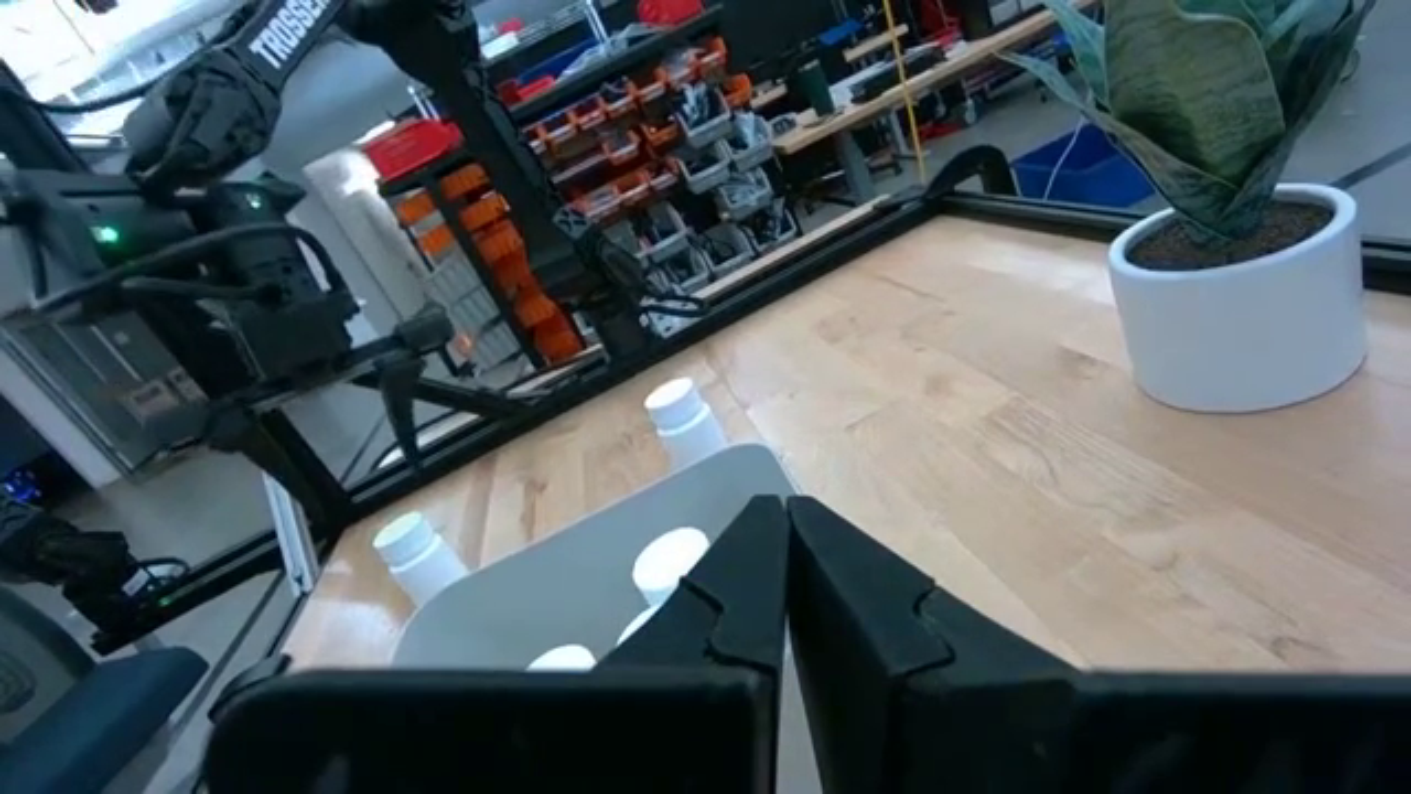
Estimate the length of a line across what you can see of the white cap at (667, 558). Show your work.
Actual size ≈ 3.5 cm
Endpoints: (642, 590), (693, 527)
Size in pixels = √((693 − 642)² + (590 − 527)²) = 81 px
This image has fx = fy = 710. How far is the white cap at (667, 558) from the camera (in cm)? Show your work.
Distance from the camera = focal length × actual size / size in pixels = 710 × 3.5 / 81 = 30.7 cm
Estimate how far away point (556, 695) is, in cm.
3.4
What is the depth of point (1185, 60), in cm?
25.6
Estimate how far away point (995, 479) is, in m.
0.366
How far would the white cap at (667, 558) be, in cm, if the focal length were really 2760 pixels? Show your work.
Distance from the camera = focal length × actual size / size in pixels = 2760 × 3.5 / 81 = 119.3 cm
